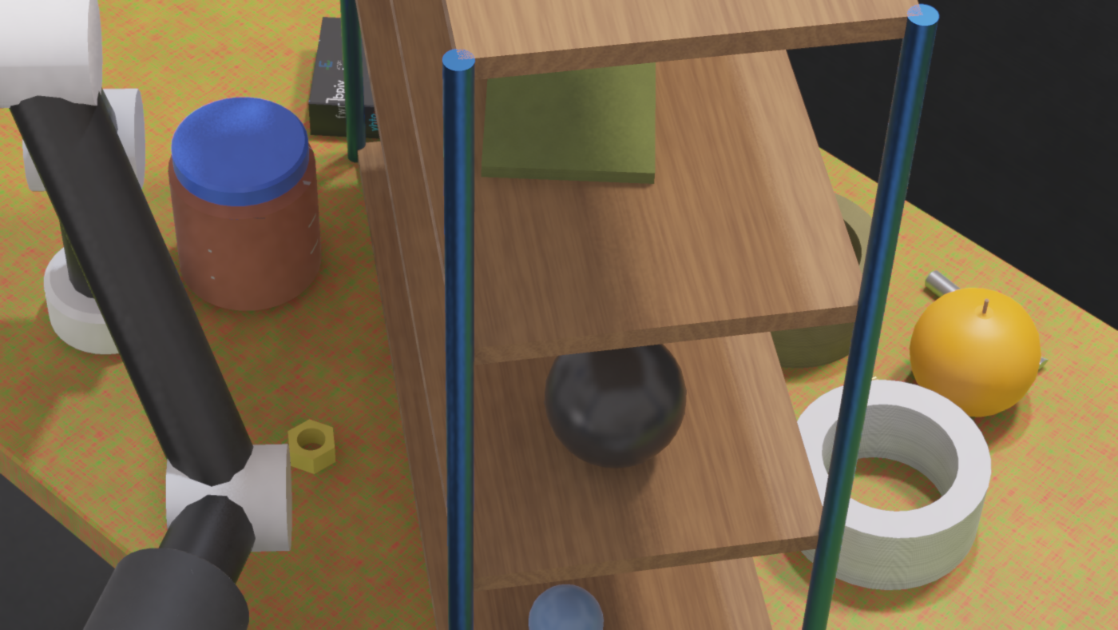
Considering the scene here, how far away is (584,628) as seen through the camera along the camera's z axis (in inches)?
52.22

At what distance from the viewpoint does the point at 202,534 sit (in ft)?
4.159

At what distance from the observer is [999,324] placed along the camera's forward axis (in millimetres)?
1443

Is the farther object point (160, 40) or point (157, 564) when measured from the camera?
point (160, 40)

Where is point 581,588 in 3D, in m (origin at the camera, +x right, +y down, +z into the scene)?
(0.012, 0.145, 1.344)

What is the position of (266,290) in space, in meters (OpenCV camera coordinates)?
(-0.174, -0.014, 1.508)

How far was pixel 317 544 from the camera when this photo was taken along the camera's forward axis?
1.412 meters

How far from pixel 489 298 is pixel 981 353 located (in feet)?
1.464

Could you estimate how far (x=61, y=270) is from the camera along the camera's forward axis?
4.909 ft

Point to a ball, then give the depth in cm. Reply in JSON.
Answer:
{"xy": [616, 404], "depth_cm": 118.2}

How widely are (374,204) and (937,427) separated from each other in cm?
38.3

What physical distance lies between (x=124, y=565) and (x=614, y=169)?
0.324 m

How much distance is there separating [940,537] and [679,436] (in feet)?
0.675

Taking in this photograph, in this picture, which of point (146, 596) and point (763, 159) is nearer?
point (763, 159)

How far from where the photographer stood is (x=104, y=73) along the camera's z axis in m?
1.661

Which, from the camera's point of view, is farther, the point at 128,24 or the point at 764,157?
the point at 128,24

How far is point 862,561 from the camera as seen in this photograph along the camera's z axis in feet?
4.547

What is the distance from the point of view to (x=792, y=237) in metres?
1.110
